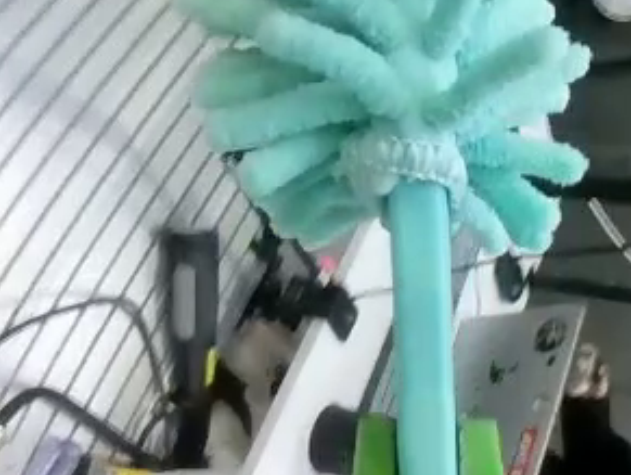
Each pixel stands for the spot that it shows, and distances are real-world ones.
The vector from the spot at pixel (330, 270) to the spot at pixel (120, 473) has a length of 31.3 centimetres.
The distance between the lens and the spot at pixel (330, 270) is 84.4 centimetres.
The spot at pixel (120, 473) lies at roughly 67.0 centimetres from the camera.
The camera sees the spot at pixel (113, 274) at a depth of 69.3 centimetres.
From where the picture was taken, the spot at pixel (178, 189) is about 75.9 centimetres away.
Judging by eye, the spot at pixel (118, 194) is 69.1 centimetres from the camera.
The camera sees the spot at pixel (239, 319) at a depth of 84.1 centimetres.
